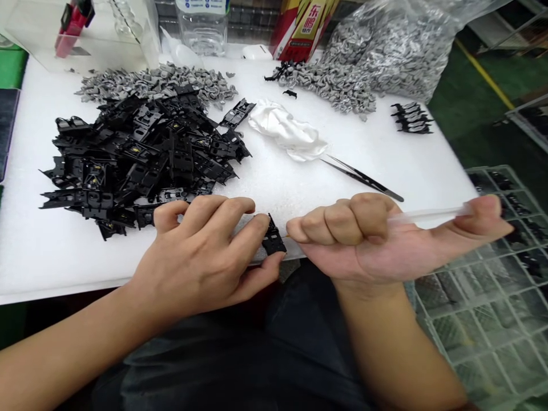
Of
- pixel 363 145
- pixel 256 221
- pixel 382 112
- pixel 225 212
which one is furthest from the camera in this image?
pixel 382 112

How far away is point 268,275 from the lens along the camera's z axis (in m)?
0.167

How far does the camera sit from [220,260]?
12.5 centimetres

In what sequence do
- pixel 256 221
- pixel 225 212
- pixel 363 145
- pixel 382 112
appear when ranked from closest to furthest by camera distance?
pixel 225 212 < pixel 256 221 < pixel 363 145 < pixel 382 112

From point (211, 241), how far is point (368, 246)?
0.130 metres

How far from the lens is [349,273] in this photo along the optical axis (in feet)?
0.581

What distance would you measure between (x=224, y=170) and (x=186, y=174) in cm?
4.7

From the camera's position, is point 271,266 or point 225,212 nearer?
point 225,212

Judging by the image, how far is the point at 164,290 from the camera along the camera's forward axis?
125mm

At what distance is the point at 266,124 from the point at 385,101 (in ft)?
0.761

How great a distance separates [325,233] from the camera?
0.158 metres

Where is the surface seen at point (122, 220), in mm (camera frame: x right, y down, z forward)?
(-143, 18, 149)

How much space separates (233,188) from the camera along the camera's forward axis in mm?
208

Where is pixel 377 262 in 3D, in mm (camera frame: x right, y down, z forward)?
(79, 60, 160)

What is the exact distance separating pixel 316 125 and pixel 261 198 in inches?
6.78

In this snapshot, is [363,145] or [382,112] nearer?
[363,145]

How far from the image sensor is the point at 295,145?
234 mm

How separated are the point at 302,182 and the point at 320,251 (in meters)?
0.112

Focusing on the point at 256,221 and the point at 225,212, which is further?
the point at 256,221

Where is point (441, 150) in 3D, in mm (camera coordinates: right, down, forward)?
(250, -113, 329)

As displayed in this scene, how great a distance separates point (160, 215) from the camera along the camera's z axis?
0.131 m

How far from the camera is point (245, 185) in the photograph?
0.701ft

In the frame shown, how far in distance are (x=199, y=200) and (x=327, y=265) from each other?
146 mm
